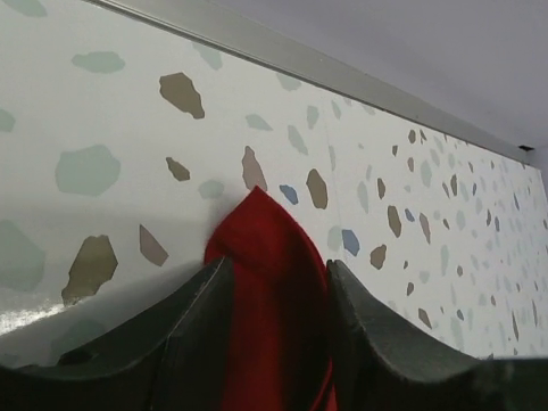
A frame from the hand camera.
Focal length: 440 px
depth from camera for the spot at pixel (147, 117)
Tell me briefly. The depth is 148 mm.
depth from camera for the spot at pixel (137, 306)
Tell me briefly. The depth is 132 mm.
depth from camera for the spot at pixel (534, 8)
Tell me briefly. The depth is 246 mm.
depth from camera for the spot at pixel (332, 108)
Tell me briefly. The depth is 232 mm.
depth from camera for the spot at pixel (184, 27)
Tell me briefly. The depth is 187 mm.
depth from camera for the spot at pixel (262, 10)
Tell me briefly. The depth is 220 mm.
